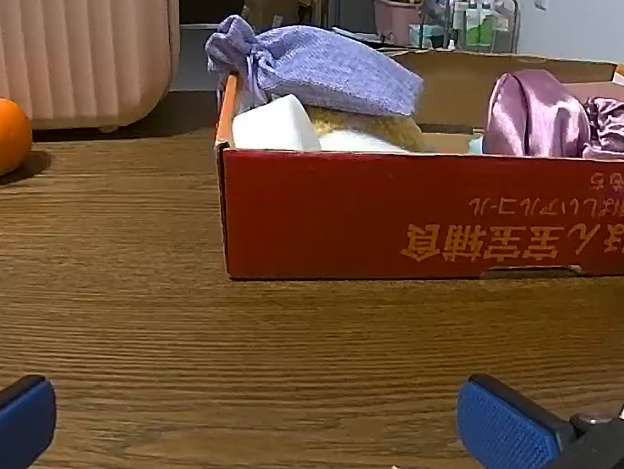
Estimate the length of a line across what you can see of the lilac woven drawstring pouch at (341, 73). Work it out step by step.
Physical size ≈ 13.1 cm
Endpoints: (207, 54), (422, 85)
Apparent size = √((422 - 207)² + (85 - 54)²) = 217 px
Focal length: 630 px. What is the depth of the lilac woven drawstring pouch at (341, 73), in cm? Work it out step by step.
Distance from the camera = focal length × physical size / apparent size = 630 × 13.1 / 217 = 38.0 cm
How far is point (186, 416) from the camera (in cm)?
23.5
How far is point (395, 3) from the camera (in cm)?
251.5
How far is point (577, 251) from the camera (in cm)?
30.5
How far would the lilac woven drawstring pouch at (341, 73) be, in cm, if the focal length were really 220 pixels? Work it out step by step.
Distance from the camera = focal length × physical size / apparent size = 220 × 13.1 / 217 = 13.3 cm
